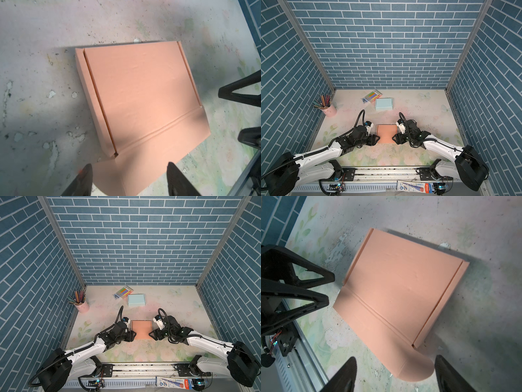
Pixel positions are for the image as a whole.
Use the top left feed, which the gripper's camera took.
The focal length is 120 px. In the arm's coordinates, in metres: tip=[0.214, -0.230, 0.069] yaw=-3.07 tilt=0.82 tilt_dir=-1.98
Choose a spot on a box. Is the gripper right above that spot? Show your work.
Box: at (140, 97)
Spot straight below the gripper: (118, 162)
Error right in the picture ≈ 0.024 m
Error up in the picture ≈ 0.061 m
Picture right, in the arm's axes = (cos(yaw), sin(yaw)) = (cos(-3.07), sin(-3.07)) = (-0.997, -0.072)
Picture up, in the arm's axes = (-sin(yaw), cos(yaw)) = (0.072, -0.997)
Move = error right · picture right + error up · picture up = 0.024 · (-0.997, -0.072) + 0.061 · (0.072, -0.997) = (-0.020, -0.063) m
Goal = tip + move = (0.214, -0.230) + (-0.020, -0.063) = (0.194, -0.293) m
Distance to move = √((-0.020)² + (-0.063)²) = 0.066 m
Lined up (within 0.02 m)? 0.066 ≥ 0.02, so no
